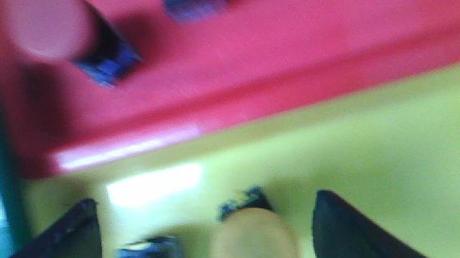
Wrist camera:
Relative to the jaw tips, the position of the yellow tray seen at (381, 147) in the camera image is higher.
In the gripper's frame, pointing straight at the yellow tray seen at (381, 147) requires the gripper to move down.
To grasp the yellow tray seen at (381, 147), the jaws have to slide right.
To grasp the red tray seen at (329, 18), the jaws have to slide right.
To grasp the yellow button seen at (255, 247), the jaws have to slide right.
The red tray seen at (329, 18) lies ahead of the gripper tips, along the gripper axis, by 14.8 centimeters.
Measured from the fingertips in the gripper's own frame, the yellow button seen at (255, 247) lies 1.9 centimeters right, 4.0 centimeters down and 4.0 centimeters forward.
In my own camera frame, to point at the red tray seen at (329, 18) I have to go up.
